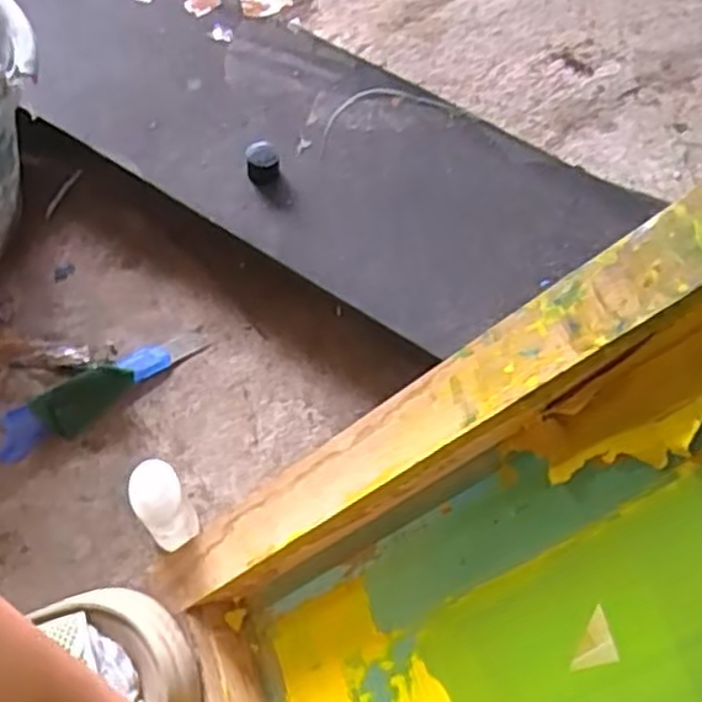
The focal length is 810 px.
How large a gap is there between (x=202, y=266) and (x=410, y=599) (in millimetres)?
339

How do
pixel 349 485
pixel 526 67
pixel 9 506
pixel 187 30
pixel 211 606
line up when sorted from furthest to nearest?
pixel 526 67, pixel 187 30, pixel 9 506, pixel 211 606, pixel 349 485

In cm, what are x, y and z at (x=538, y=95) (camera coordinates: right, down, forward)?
(17.3, -23.6, 75.6)

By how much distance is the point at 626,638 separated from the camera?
0.358m

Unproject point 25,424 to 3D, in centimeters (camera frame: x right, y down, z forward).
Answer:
(-22.8, 5.1, 56.1)

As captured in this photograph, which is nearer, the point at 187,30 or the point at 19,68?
the point at 19,68

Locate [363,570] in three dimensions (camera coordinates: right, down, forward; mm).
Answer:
(7, 120, 447)

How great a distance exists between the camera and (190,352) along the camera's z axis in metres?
0.604

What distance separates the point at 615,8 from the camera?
0.807 meters

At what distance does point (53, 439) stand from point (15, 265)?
0.158 metres

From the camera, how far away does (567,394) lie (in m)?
0.377

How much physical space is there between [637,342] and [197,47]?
1.590 feet

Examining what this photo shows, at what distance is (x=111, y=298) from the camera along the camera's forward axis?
0.629 m

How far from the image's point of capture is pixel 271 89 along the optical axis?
66.6 cm

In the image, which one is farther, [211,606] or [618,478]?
[211,606]

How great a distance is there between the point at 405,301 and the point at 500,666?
0.273m

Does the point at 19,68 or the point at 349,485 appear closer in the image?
the point at 349,485

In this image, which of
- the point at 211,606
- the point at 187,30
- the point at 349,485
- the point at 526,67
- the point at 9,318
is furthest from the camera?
the point at 526,67

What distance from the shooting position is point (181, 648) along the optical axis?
0.461 m

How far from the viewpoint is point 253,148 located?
0.601m

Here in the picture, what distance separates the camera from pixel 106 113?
2.093ft

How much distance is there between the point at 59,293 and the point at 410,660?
0.390 meters

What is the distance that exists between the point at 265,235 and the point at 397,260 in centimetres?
9.9
